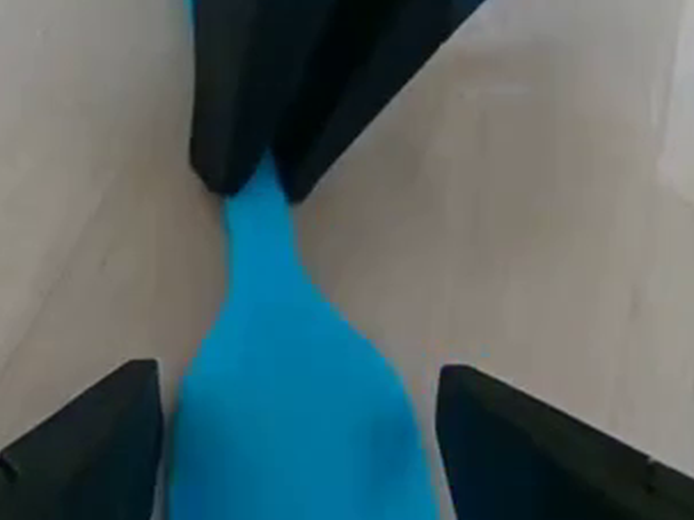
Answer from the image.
Give me the depth of the spot at [301, 347].
A: 11.9 cm B: 5.4 cm
Answer:
A
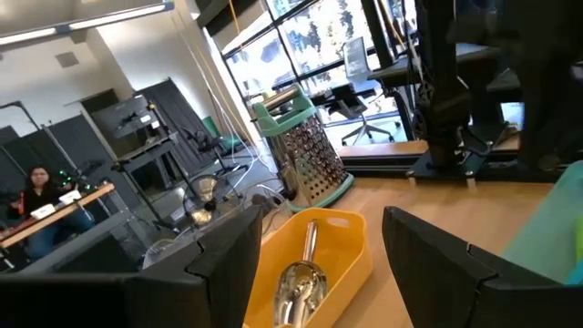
Give me the depth of the spot at [492, 155].
A: 15.1 cm B: 27.7 cm C: 51.0 cm
Answer:
C
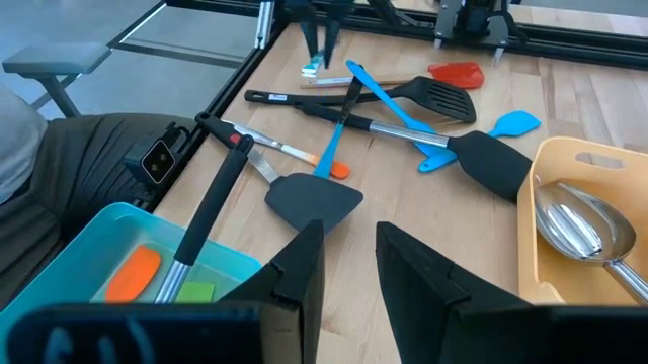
Give me the depth of the spot at [528, 262].
A: 30.5 cm B: 14.6 cm C: 3.3 cm D: 7.0 cm
Answer:
A
